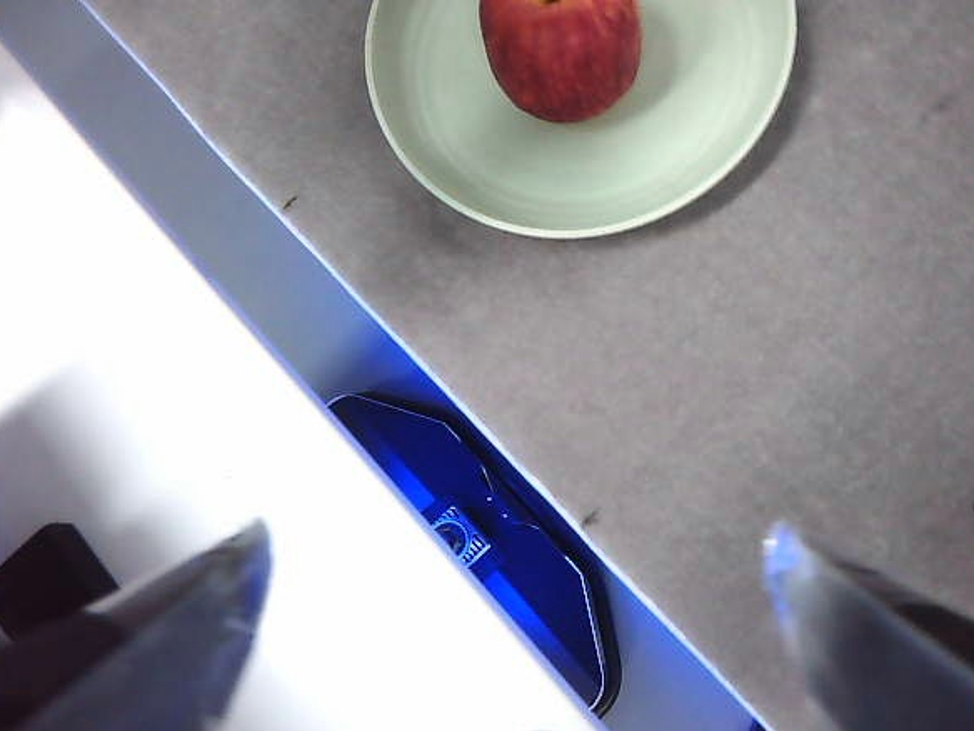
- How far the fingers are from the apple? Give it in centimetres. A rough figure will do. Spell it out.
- Twenty-four centimetres
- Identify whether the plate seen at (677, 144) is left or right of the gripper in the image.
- Right
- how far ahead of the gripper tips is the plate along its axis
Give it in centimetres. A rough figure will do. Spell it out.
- Twenty-six centimetres
